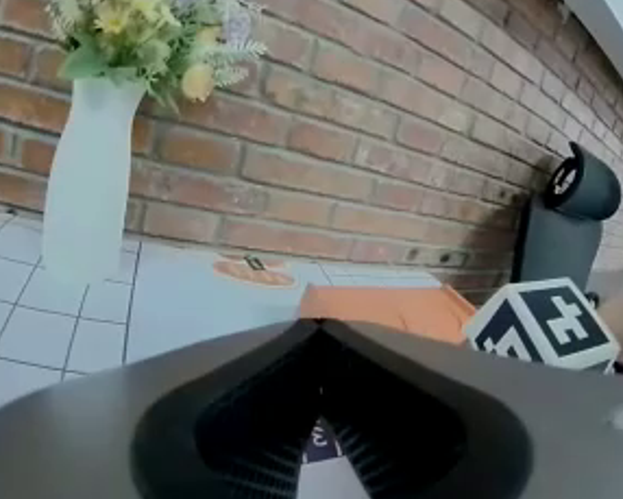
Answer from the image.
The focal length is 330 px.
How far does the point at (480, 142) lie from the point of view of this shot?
About 614 mm.
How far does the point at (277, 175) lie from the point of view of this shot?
About 493 mm.
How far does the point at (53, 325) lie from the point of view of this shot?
About 285 mm.
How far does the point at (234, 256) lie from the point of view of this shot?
About 533 mm.
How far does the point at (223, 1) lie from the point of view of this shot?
About 260 mm.
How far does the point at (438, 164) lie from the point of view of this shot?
About 599 mm.
